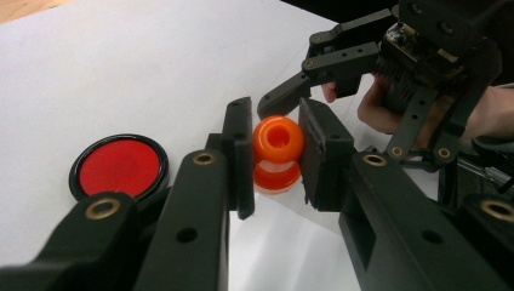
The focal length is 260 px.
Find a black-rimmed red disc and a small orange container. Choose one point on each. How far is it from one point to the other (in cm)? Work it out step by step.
Black-rimmed red disc: at (121, 165), depth ~ 19.9 cm
Small orange container: at (279, 142), depth ~ 10.8 cm
Difference in the image plane ~ 11.3 cm
Depth difference = 19.9 - 10.8 = 9.1 cm
Straight-line distance = sqrt(difference in the image plane**2 + depth difference**2) = sqrt(11.3**2 + 9.1**2) = 14.5 cm
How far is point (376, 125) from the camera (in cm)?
21.5
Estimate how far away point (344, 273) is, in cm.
18.8
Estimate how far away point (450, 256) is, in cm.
4.8
